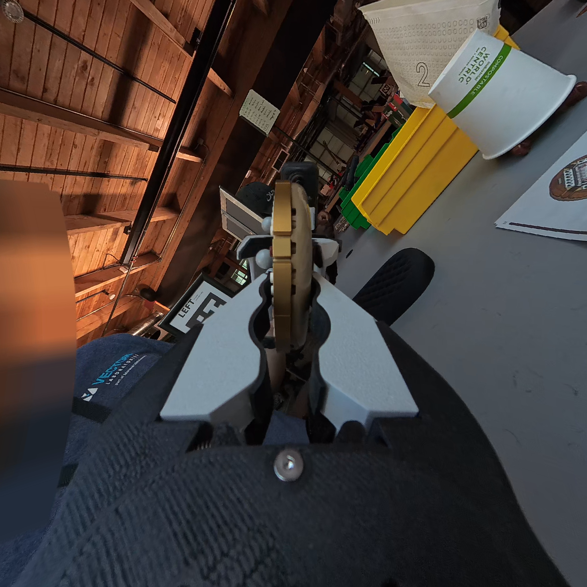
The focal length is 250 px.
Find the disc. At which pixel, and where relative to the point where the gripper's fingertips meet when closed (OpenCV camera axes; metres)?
(286, 254), offset (-0.001, -0.004, -0.045)

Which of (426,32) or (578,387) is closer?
(578,387)

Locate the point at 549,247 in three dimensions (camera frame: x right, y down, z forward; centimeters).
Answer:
(19.3, -3.5, 18.6)

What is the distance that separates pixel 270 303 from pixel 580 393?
0.163 metres

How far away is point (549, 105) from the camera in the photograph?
248mm

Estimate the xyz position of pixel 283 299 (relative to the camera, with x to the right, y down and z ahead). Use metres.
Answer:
(-0.005, 0.003, 0.113)

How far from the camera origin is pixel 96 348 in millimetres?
407

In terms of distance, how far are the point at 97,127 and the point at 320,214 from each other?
2846 millimetres

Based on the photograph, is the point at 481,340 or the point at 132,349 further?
the point at 132,349

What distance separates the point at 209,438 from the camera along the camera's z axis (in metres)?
0.063

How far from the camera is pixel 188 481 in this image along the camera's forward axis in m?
0.048

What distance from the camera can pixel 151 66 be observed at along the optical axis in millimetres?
3003

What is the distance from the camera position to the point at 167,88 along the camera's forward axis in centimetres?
340.5

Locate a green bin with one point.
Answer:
[355, 216]

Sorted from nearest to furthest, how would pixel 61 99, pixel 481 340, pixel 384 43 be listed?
pixel 481 340
pixel 384 43
pixel 61 99

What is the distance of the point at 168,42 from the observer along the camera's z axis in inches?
118.73

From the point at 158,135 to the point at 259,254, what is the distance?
479.0 cm

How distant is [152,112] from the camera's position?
3431 mm

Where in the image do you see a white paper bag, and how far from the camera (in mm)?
(422, 41), 394 mm

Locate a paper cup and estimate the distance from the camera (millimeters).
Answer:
(508,95), 255 millimeters

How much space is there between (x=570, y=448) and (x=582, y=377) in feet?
0.121
